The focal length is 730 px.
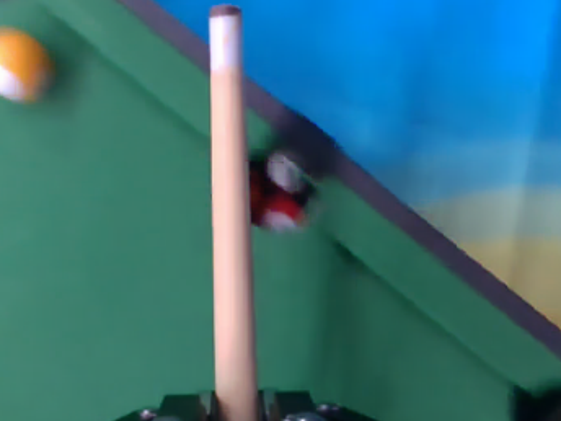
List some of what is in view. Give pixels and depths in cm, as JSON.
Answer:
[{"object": "cue", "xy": [230, 208], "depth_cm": 17.7}, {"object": "ball", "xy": [12, 61], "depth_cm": 27.3}]

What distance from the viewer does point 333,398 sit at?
31.2 centimetres

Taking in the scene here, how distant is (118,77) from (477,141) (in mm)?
175

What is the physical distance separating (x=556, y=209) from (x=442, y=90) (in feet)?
0.264

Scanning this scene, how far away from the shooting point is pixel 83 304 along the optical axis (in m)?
0.304

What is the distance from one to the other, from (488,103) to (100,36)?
0.187 m

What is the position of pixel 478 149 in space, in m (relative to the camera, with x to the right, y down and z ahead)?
(0.096, -0.030, 0.361)

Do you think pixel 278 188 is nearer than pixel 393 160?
Yes

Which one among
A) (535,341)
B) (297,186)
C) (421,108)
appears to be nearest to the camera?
(535,341)

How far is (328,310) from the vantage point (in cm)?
30.8

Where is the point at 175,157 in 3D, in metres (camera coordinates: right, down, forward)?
(-0.043, -0.022, 0.299)

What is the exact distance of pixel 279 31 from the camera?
0.352 m

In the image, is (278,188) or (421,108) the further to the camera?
(421,108)

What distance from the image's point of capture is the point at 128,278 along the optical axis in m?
0.304

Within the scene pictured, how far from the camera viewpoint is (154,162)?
29.9cm

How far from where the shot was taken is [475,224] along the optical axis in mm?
364

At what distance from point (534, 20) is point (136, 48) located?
0.194 metres

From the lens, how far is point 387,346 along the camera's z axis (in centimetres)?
31.0
